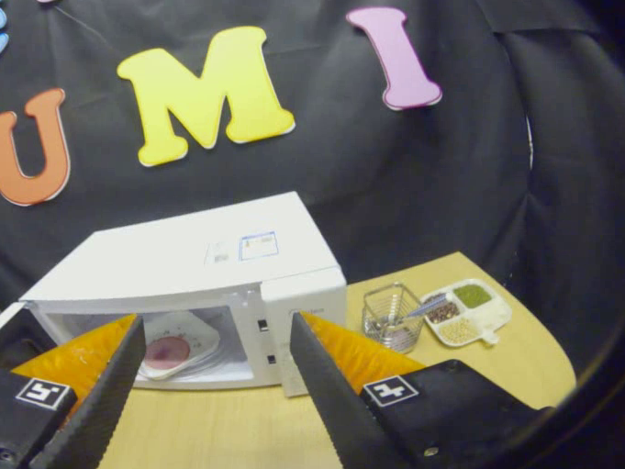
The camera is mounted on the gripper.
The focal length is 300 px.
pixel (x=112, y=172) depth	51.6 centimeters
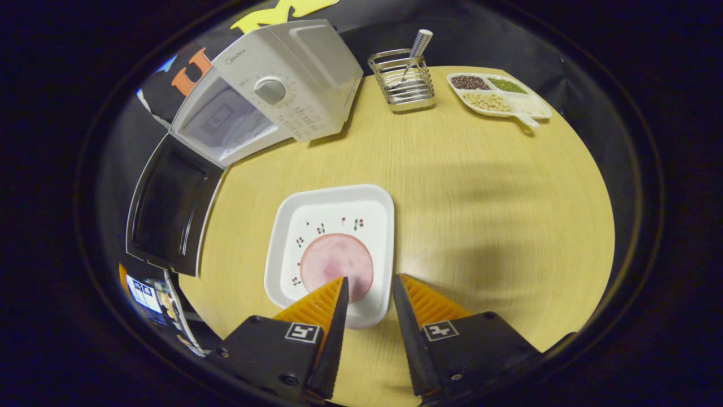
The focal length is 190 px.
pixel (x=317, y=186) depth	23.1 centimeters
